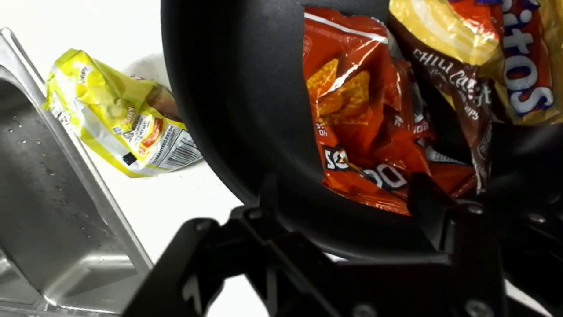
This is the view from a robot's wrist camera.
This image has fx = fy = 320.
Can you tell whether the yellow packet at (118, 119) is broader than 5 cm? Return a boolean.

True

Find the depth of the yellow packet at (118, 119). [centimeters]

Approx. 26.0 cm.

